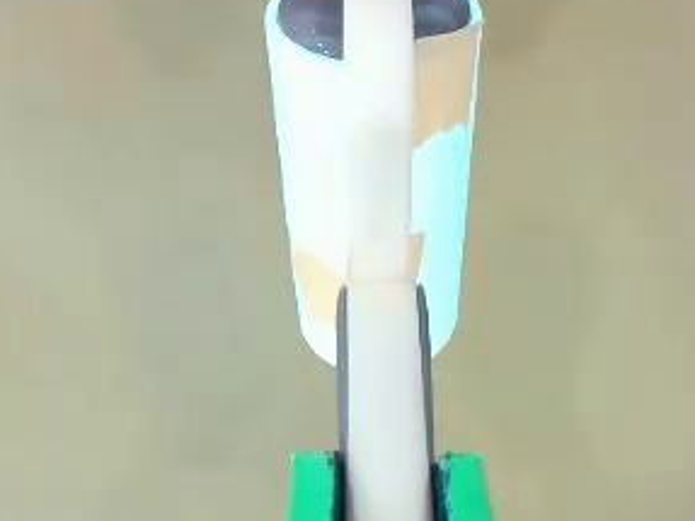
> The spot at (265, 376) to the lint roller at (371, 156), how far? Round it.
roughly 28cm
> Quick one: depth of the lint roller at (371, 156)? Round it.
The depth is 16cm.
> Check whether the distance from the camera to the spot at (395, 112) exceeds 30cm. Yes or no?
No.
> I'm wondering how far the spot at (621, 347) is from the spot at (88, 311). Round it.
About 26cm.
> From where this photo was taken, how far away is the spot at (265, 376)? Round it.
Maybe 43cm.
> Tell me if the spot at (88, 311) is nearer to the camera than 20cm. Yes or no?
No.
